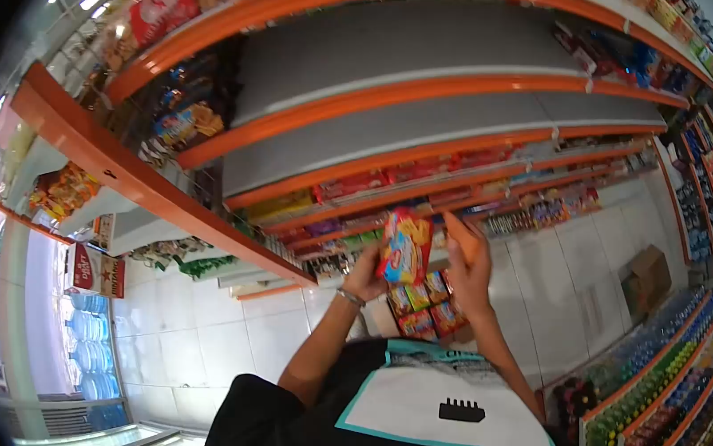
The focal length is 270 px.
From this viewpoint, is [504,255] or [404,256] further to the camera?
[504,255]

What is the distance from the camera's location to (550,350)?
1.168 metres

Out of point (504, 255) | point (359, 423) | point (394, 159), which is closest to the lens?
point (359, 423)

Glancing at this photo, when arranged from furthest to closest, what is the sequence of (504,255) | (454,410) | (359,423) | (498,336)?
1. (504,255)
2. (498,336)
3. (454,410)
4. (359,423)

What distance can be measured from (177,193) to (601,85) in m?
0.961

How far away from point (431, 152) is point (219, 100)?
47.9 centimetres

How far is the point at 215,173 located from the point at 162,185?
0.218 meters

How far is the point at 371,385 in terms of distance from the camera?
272 mm

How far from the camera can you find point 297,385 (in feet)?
1.281

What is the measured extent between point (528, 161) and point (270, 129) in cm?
76.8

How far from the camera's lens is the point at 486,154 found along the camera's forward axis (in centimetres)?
68.0

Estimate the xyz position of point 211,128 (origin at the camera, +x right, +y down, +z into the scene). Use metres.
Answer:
(-0.235, -0.154, 0.376)

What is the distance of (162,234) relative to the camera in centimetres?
61.6

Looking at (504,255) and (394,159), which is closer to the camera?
(394,159)

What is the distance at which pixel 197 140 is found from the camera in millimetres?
394

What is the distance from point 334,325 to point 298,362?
0.098m

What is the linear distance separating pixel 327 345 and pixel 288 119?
0.391 meters

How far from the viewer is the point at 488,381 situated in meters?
0.306

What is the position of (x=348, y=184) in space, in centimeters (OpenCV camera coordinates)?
(-1.9, -9.5, 66.8)

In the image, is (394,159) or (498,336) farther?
(394,159)

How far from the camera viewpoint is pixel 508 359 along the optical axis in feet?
1.178

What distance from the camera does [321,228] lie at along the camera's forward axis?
90.7cm

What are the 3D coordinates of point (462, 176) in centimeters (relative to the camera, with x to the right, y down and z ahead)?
(31.5, -14.2, 76.5)
